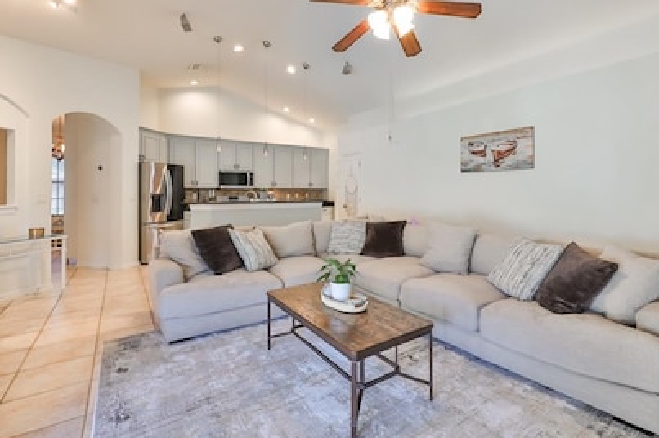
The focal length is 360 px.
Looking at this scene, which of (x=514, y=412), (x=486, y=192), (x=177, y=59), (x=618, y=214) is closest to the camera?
(x=514, y=412)

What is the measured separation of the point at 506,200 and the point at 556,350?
2.49 metres

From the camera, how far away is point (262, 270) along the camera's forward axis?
354 centimetres

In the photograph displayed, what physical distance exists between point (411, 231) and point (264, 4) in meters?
2.96

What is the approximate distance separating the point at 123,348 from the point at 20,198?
284cm

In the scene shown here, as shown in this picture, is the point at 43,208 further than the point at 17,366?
Yes

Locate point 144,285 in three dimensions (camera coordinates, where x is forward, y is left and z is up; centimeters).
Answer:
(483, 229, -78)

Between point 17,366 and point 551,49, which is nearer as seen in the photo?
point 17,366

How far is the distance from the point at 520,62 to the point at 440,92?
4.08 ft

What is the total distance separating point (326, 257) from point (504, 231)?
2166mm

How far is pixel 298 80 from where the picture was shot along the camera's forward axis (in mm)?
6150

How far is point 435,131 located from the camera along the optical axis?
5031mm

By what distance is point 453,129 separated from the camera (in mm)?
4740

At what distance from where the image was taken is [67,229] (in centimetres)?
630

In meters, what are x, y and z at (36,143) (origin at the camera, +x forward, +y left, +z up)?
(4.54, 3.49, 0.97)

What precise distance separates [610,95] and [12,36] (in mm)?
6441

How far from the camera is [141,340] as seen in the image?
3092mm

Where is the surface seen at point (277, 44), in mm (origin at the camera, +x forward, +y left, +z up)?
(4889, 700, 2476)

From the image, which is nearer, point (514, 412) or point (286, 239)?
point (514, 412)

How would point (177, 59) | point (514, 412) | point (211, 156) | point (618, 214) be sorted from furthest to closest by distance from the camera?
point (211, 156), point (177, 59), point (618, 214), point (514, 412)

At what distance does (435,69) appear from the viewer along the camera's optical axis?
4.66 m

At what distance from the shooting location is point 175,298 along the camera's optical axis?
2.93 metres

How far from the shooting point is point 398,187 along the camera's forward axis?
19.1ft
